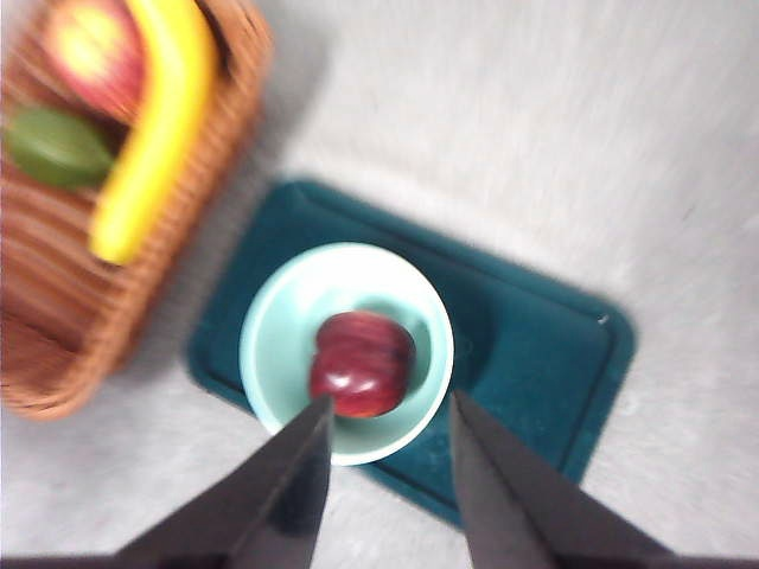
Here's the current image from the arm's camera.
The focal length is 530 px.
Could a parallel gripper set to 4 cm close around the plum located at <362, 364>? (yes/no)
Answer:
no
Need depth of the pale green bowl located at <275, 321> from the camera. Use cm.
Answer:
32.8
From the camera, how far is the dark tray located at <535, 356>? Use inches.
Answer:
13.1
